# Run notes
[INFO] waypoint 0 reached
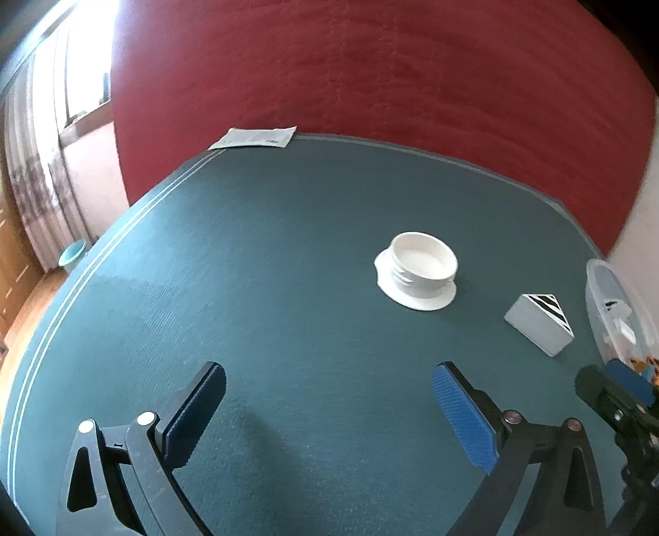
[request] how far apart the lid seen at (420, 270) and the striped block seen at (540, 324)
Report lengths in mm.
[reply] 103 mm.
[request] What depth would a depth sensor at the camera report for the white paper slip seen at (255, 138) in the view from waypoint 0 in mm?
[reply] 385 mm.
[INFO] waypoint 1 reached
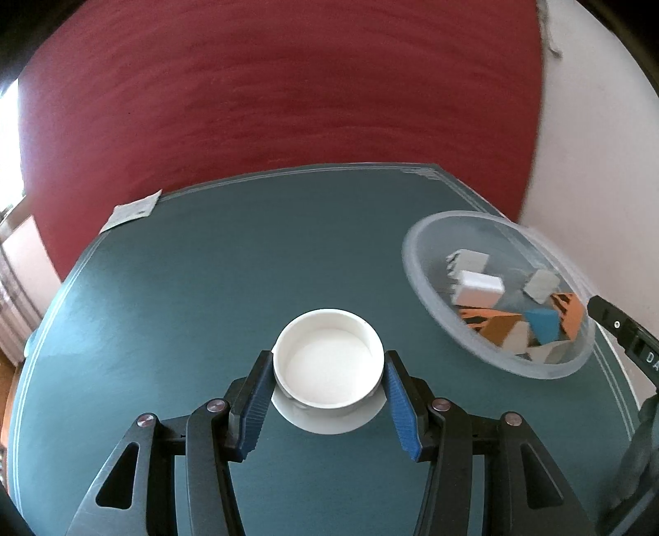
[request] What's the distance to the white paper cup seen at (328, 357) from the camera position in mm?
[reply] 121 mm.
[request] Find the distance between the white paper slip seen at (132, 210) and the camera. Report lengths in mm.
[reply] 396 mm.
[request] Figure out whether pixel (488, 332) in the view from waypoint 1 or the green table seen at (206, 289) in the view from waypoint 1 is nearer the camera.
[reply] Pixel (488, 332) in the view from waypoint 1.
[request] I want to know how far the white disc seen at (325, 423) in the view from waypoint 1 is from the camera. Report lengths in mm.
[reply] 109 mm.
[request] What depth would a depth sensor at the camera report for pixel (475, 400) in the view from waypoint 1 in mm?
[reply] 152 mm.
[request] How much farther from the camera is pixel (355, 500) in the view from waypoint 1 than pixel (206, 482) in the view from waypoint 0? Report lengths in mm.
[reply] 25 mm.
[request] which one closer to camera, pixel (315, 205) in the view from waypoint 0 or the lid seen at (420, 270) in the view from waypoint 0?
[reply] The lid seen at (420, 270) in the view from waypoint 0.
